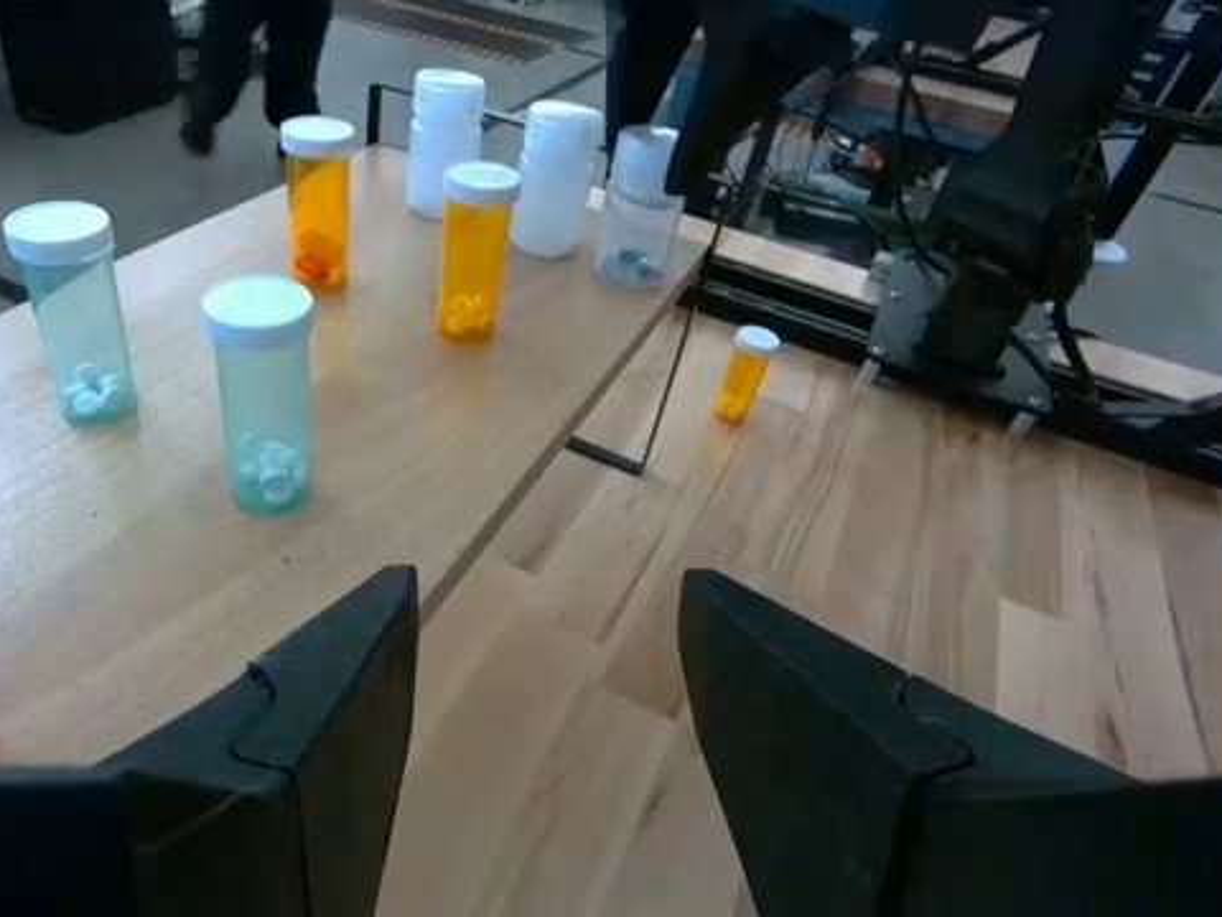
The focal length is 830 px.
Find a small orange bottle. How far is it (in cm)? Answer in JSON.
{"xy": [316, 138], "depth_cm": 29.0}
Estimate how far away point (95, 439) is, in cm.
24.5
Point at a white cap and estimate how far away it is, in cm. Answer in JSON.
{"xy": [57, 230], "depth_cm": 21.6}
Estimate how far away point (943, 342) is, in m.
0.594
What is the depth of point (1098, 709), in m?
0.394
